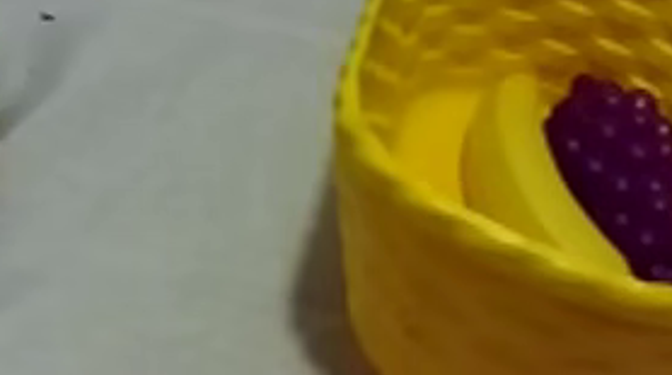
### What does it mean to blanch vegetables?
Boil briefly, then chill in ice water.

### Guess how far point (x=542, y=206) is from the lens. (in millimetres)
~352 mm

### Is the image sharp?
No, it's rather blurry.

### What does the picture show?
A yellow woven-look basket on a pale surface holds a yellow banana and a bumpy purple object that looks like a bunch of grapes.

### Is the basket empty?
No, it isn't.

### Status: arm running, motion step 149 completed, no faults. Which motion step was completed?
Step 149

